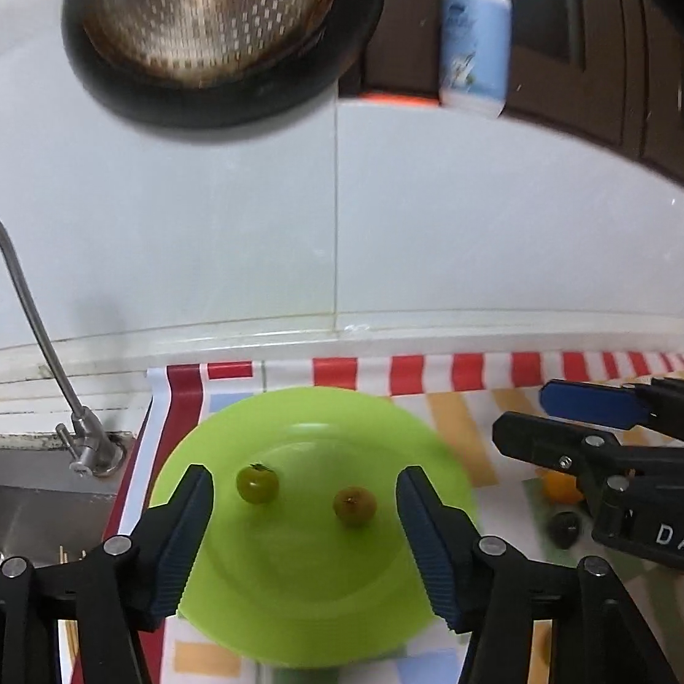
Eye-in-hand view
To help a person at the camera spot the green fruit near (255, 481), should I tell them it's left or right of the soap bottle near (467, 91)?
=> left
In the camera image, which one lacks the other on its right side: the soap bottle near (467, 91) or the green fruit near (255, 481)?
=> the soap bottle
